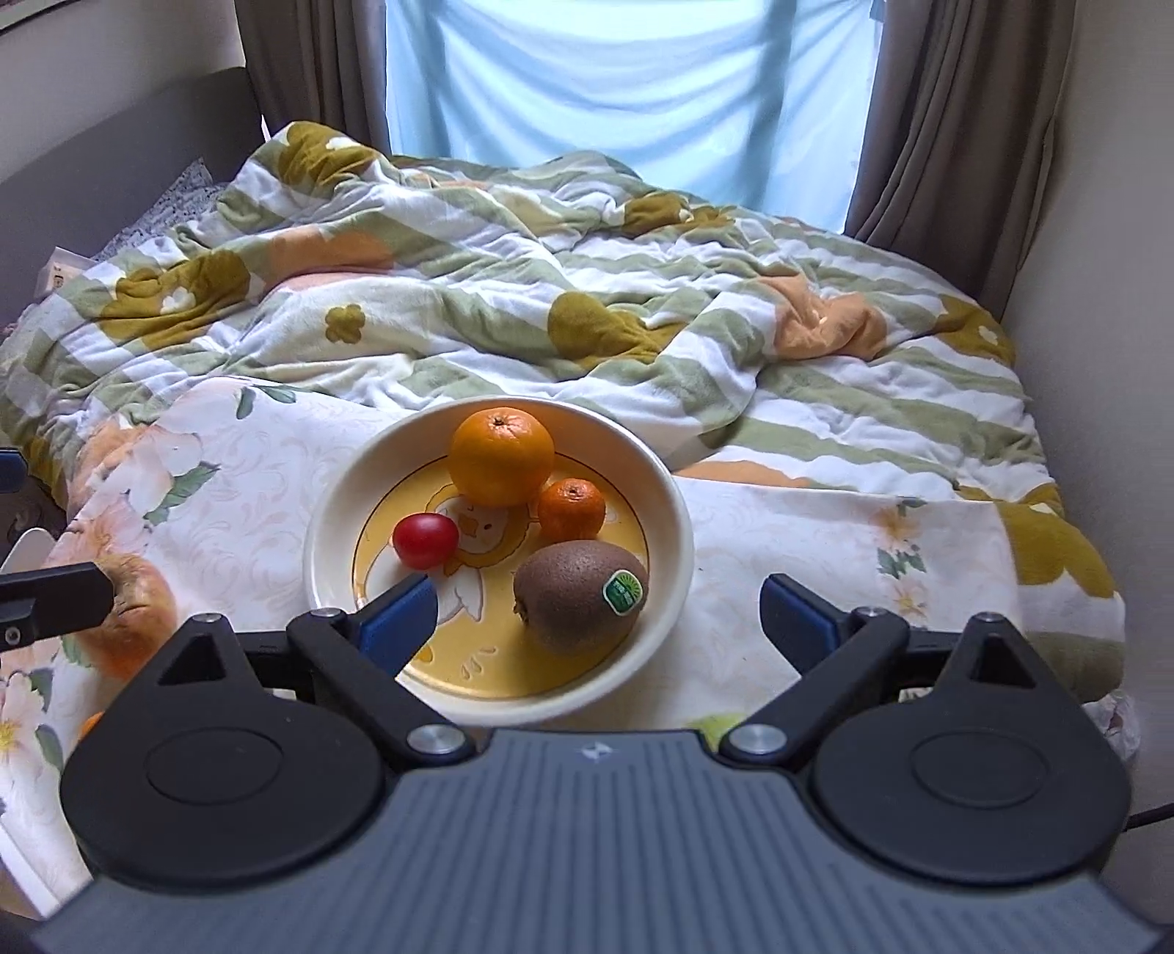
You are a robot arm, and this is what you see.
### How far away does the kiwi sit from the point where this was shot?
Approximately 229 millimetres.

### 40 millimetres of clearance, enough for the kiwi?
no

